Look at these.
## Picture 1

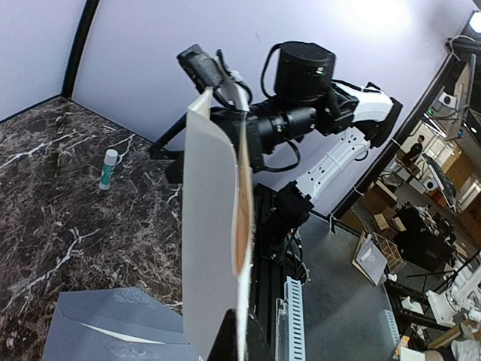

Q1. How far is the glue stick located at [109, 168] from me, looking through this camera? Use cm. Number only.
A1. 46.1

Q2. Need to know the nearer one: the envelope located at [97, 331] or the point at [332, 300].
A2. envelope located at [97, 331]

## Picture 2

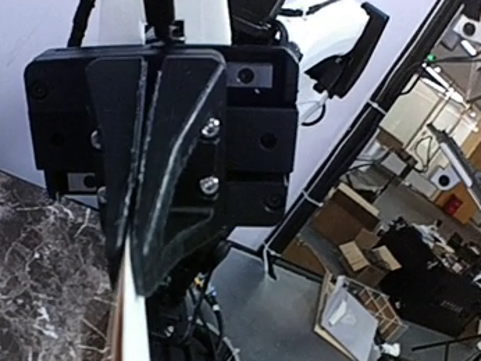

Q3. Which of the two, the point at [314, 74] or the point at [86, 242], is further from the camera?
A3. point at [86, 242]

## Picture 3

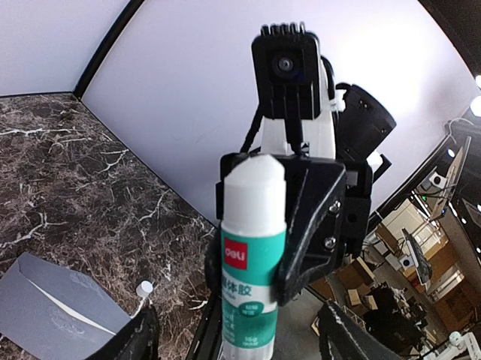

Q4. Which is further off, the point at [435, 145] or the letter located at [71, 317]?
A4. point at [435, 145]

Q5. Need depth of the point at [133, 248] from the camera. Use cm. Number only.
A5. 47.4

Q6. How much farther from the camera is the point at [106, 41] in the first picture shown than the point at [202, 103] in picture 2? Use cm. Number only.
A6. 50.0

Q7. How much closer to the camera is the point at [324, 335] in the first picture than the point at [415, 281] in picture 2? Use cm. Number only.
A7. 291.0

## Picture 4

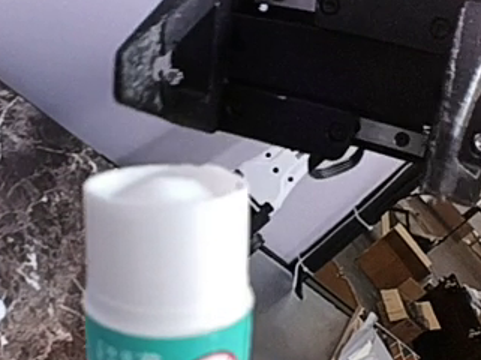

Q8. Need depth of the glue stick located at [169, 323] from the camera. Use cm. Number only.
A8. 5.8

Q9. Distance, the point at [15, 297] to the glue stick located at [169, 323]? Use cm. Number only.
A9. 41.1

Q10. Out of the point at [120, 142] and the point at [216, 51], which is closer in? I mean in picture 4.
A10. point at [216, 51]

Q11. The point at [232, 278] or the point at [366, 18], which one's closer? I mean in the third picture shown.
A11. point at [232, 278]

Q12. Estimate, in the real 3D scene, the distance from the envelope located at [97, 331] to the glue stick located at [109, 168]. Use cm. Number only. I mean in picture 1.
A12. 29.9

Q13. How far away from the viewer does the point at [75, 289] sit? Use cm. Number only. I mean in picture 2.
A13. 53.3

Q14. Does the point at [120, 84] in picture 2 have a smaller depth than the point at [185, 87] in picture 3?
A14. Yep.

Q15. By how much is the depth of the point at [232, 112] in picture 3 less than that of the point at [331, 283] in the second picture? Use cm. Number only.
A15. 23.9

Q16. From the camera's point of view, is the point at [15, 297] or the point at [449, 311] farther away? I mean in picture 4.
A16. point at [449, 311]

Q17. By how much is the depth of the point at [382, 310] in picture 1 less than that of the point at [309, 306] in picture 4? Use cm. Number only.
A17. 21.7

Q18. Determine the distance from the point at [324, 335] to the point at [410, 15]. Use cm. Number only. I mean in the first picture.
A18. 83.8

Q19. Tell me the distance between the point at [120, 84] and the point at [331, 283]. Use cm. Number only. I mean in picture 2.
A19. 87.3

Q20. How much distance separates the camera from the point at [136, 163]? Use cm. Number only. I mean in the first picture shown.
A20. 61.4

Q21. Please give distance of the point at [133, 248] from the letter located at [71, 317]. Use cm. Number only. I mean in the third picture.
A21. 20.7

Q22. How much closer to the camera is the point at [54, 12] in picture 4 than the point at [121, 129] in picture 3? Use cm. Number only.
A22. 12.4

